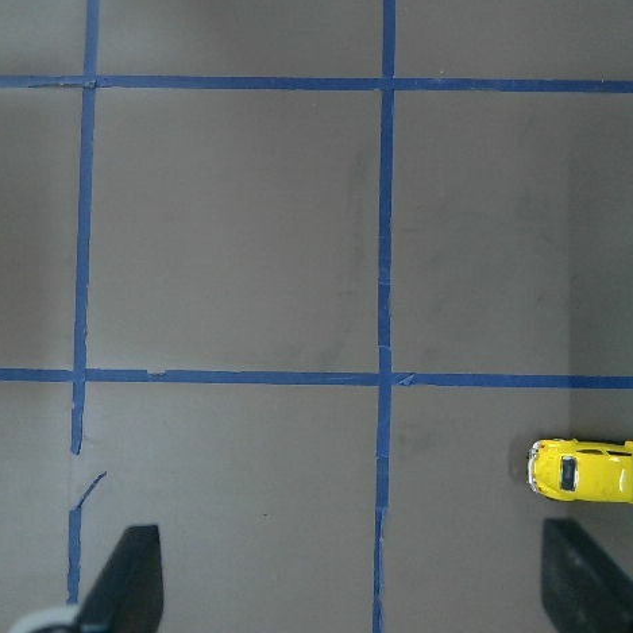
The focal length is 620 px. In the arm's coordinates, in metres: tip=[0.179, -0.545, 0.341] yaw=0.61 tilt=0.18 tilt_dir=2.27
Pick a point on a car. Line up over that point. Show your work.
Car: at (570, 470)
Going straight down, the gripper lands at: (325, 417)
Offset right in the picture ≈ 0.183 m
Offset up in the picture ≈ -0.039 m
Picture right, in the arm's axes = (cos(yaw), sin(yaw)) = (cos(0.61), sin(0.61)) = (0.820, 0.573)
Picture up, in the arm's axes = (-sin(yaw), cos(yaw)) = (-0.573, 0.820)
Move = offset right · picture right + offset up · picture up = 0.183 · (0.820, 0.573) + (-0.039) · (-0.573, 0.820) = (0.172, 0.073) m
New position = tip + move = (0.179, -0.545) + (0.172, 0.073) = (0.351, -0.472) m
Length of the move = √(0.172² + 0.073²) = 0.187 m
Lined up before the move (within 0.02 m)? 0.187 ≥ 0.02, so no
